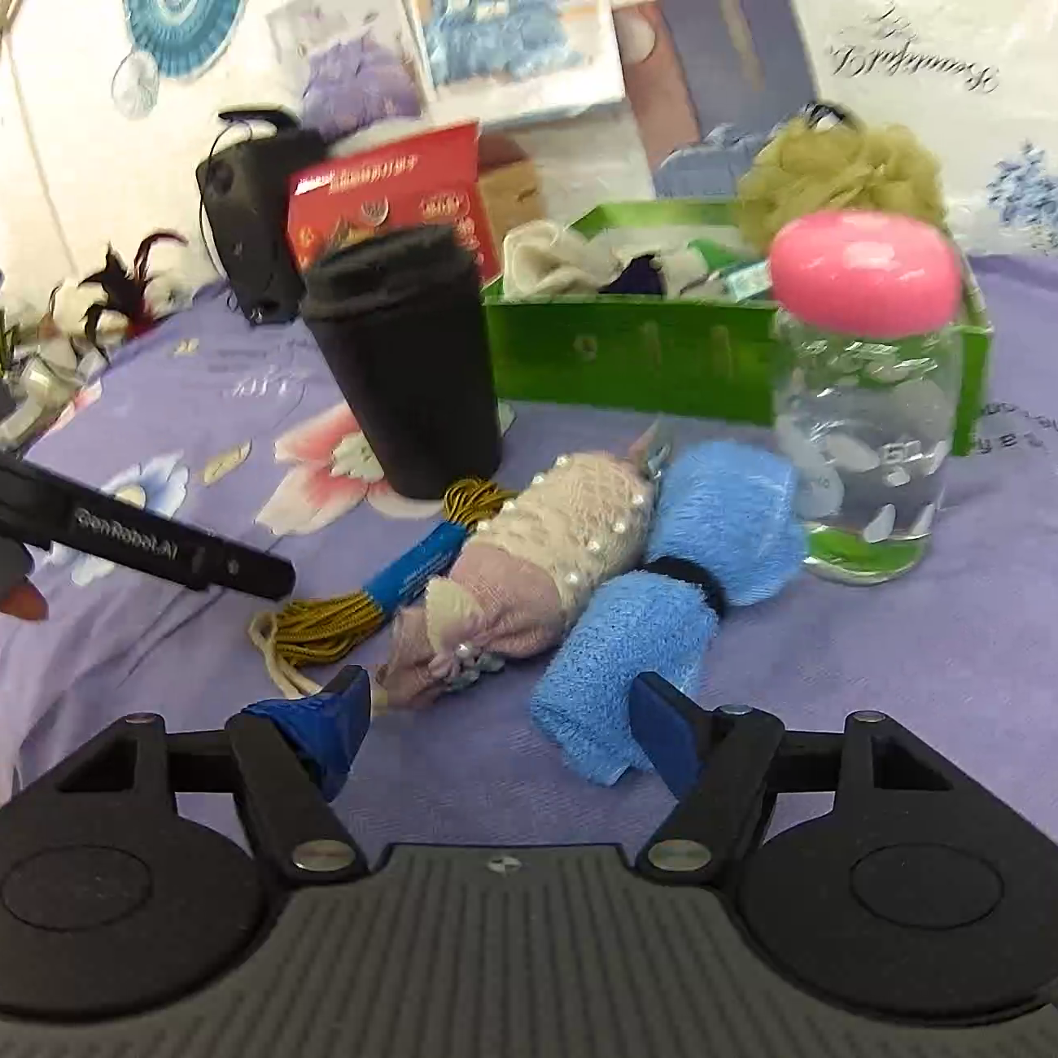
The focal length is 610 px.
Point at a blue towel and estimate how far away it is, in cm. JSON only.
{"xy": [723, 516], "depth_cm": 18.7}
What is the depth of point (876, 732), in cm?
7.4
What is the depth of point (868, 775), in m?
0.064
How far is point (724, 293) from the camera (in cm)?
28.5
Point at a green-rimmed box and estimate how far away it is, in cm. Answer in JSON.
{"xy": [606, 351], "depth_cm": 30.5}
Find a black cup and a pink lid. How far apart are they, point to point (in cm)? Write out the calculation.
Black cup: pixel (393, 306), depth ≈ 23.1 cm
Pink lid: pixel (863, 273), depth ≈ 13.7 cm
Gap in the image plane ≈ 14.6 cm
Depth gap = 23.1 - 13.7 = 9.4 cm
Distance = √(gap in the image plane² + depth gap²) = √(14.6² + 9.4²) = 17.4 cm
